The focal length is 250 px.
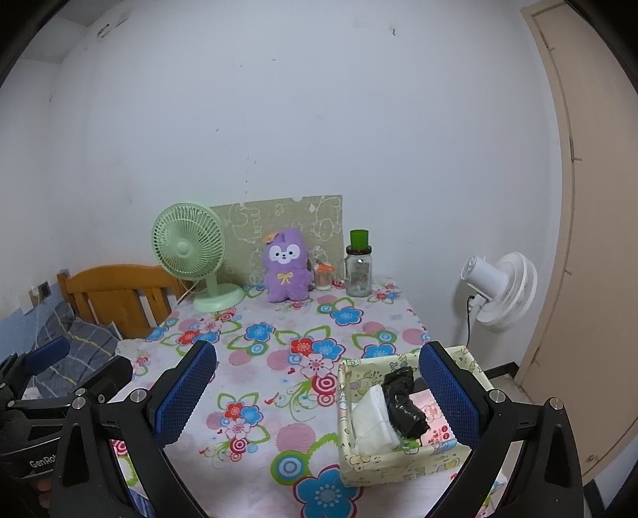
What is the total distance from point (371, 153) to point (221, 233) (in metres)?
0.505

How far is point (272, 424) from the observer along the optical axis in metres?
0.321

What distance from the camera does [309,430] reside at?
0.309 m

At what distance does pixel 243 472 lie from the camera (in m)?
0.238

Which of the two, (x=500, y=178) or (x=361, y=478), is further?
(x=500, y=178)

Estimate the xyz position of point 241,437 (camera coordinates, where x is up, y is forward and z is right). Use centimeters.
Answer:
(-24.6, 29.5, -11.3)

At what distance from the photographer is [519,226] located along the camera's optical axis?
29.61 inches

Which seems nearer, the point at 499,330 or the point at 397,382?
the point at 397,382

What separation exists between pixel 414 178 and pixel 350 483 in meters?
0.802

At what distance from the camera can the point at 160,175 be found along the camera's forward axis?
0.694 meters

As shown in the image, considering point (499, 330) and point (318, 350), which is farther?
point (499, 330)

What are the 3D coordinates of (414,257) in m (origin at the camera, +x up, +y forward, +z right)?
(0.056, 0.810, 0.339)

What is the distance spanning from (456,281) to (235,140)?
3.066 feet

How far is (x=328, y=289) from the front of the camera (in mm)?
764

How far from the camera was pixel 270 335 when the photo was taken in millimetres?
554

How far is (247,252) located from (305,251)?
0.211 m

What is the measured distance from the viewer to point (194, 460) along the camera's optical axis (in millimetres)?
245

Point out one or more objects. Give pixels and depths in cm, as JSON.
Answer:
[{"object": "white floor fan", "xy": [499, 290], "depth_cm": 63.9}, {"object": "white folded cloth", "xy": [373, 422], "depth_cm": 24.4}, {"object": "small cup", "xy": [323, 276], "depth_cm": 74.7}, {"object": "black crumpled bag", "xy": [403, 403], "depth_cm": 24.7}, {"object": "cloth basket", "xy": [383, 462], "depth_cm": 17.4}]
